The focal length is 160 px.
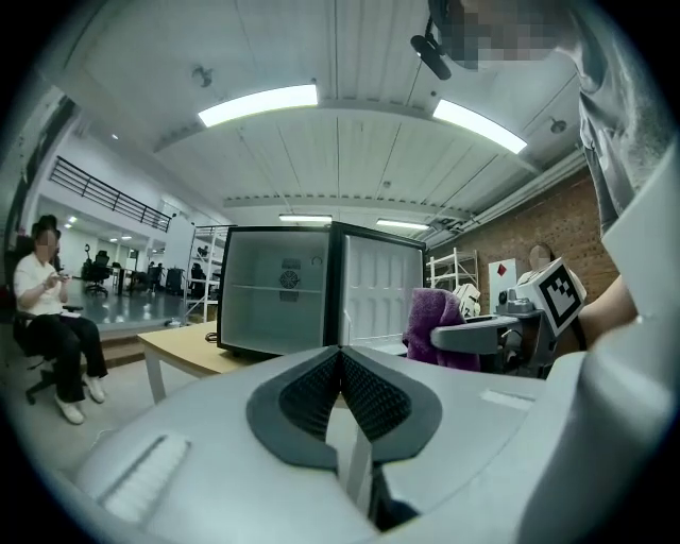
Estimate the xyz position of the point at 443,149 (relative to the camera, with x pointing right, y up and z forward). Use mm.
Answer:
(1373, 1584, 1593)

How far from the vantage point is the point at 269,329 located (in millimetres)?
582

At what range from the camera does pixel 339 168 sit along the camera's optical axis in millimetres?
2243

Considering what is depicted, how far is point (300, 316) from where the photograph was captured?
0.62 meters

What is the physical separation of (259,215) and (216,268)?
1608 mm

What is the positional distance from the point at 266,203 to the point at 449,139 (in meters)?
3.35

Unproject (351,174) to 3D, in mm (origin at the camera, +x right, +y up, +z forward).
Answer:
(195, 1538, 2378)

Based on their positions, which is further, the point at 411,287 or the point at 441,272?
the point at 441,272

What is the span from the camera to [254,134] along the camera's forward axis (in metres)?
1.52

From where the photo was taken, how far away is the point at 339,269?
470 mm

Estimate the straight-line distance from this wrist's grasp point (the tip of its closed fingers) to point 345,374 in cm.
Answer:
2.3

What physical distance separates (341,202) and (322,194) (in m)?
0.41

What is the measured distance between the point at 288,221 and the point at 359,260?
392.1 cm

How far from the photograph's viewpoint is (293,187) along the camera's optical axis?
2.75 meters

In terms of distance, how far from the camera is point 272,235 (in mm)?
545

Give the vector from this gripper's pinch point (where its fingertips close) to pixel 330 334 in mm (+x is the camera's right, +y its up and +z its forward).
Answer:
(-32, -135, 335)

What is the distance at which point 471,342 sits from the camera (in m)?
0.13

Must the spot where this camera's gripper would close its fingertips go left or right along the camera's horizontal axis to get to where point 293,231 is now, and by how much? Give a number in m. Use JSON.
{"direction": "left", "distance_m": 0.164}

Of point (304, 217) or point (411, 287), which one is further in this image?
point (304, 217)

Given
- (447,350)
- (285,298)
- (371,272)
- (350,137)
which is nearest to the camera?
(447,350)

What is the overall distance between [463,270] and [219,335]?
404.0cm

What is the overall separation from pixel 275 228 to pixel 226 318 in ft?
1.23

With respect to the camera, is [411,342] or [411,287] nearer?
[411,342]

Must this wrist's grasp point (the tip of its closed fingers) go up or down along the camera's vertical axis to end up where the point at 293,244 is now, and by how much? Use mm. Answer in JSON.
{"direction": "up", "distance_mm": 147}

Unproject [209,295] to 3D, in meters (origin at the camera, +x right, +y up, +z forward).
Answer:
(-2.621, -0.539, 2.718)

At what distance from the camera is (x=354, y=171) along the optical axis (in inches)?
90.55

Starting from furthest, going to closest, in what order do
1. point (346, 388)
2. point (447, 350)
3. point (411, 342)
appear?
point (411, 342), point (447, 350), point (346, 388)
